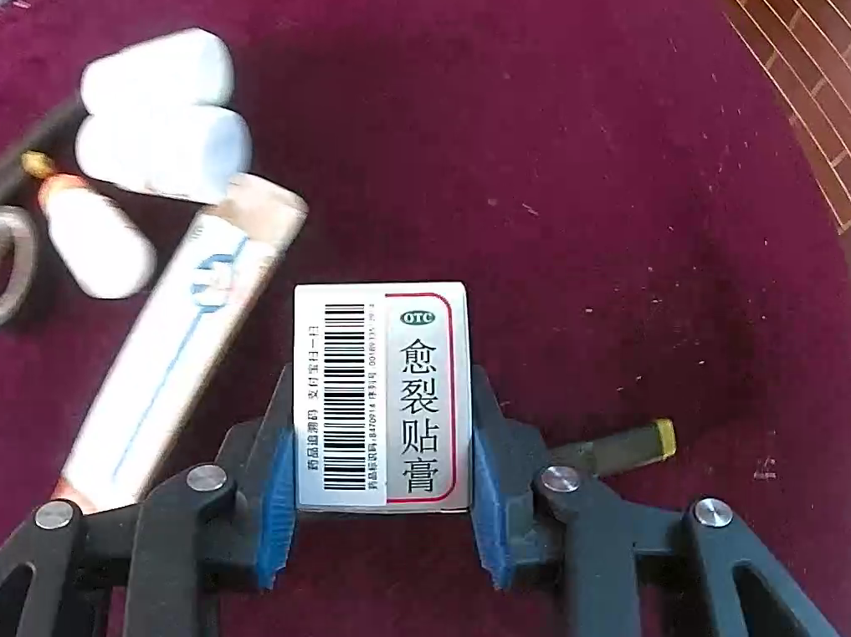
### How should the small white medicine box at x=381, y=398 be displaced, using the camera's left/right, up/down and forward/back directions, so that it sits where the black marker at x=616, y=443 is? [centimeters] Use signs: + is right and down and forward.
(6.7, 2.7, 3.5)

### In camera terms, the target is the black marker at x=616, y=443: what left/right, up/down and forward/back move should the long orange-and-white carton at x=179, y=348 make to get there? [centimeters] Positive means right and down and forward.
(13.0, 2.4, -2.4)

### Is the small white medicine box at x=381, y=398 under 2 cm across? Answer yes or no.
no

